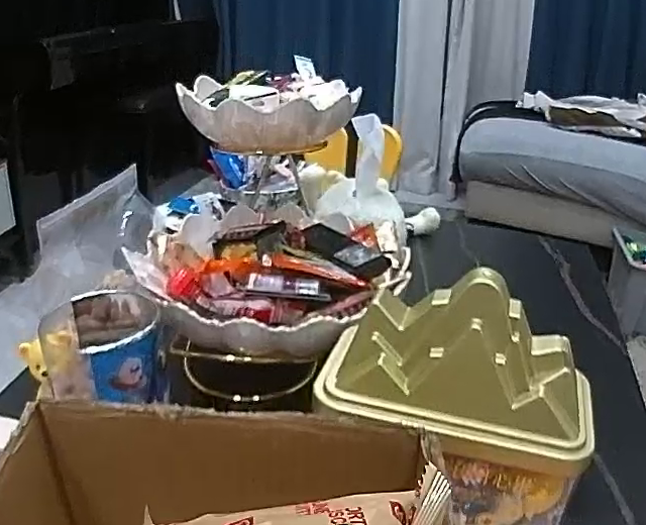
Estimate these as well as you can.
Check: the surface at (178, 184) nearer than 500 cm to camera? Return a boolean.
true

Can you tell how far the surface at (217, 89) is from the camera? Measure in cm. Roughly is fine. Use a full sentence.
From the viewpoint of this photo, the surface at (217, 89) is 71 cm away.

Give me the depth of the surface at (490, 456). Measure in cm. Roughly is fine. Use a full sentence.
In this image, the depth of the surface at (490, 456) is roughly 40 cm.

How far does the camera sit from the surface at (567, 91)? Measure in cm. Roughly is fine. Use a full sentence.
The surface at (567, 91) lies at roughly 246 cm from the camera.

